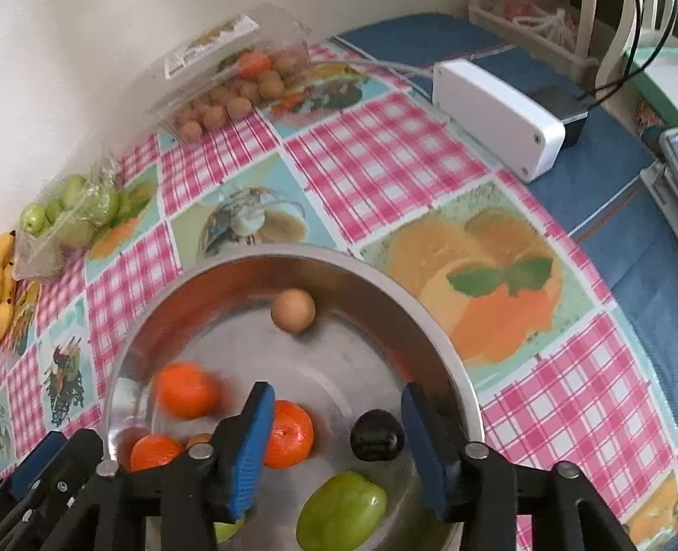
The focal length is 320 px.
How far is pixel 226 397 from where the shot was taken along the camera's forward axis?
188 mm

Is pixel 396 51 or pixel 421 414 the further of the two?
pixel 396 51

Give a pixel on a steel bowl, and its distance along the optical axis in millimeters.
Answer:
(421, 314), 151 millimeters

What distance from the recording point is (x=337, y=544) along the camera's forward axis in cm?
11.4

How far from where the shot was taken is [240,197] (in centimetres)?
25.5

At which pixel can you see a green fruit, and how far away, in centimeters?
[341,514], 11.9 centimeters

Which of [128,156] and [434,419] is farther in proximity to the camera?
[128,156]

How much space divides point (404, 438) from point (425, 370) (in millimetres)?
36

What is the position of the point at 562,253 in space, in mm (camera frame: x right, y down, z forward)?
(150, -19, 178)

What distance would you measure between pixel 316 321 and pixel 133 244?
0.209 m

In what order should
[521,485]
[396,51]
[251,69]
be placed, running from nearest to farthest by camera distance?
[521,485]
[251,69]
[396,51]

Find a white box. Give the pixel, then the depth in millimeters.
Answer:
(495,115), 197 millimeters

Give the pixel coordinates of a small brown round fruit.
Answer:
(293, 310)

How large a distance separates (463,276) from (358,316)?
70 mm

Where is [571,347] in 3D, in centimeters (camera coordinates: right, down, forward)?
(14.0, 3.9, 15.3)

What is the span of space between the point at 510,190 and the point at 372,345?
150 mm

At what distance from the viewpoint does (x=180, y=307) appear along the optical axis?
196mm

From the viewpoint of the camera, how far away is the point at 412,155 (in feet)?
0.775

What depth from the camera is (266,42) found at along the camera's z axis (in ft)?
0.781

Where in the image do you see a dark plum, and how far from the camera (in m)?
[378,435], 0.143 m

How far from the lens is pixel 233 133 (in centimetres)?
30.3

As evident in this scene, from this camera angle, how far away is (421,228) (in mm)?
209
